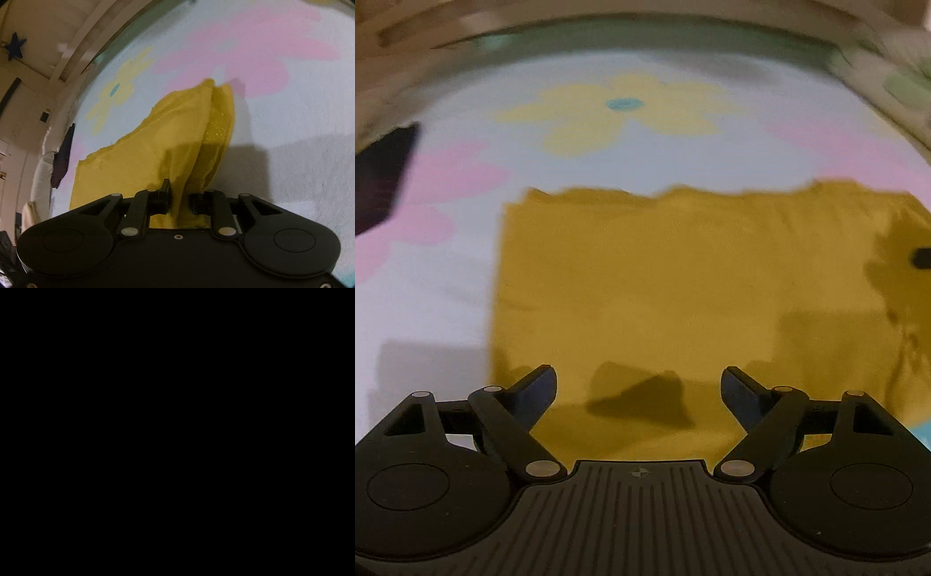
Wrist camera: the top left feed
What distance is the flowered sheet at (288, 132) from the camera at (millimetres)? 113 mm.
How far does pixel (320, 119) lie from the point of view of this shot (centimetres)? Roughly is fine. 10 cm.
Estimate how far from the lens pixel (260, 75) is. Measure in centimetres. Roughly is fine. 15 cm.
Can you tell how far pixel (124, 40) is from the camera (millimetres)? 619 mm.
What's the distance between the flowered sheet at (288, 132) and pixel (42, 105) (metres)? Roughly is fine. 1.30 m.
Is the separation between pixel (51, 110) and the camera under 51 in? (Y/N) Y.
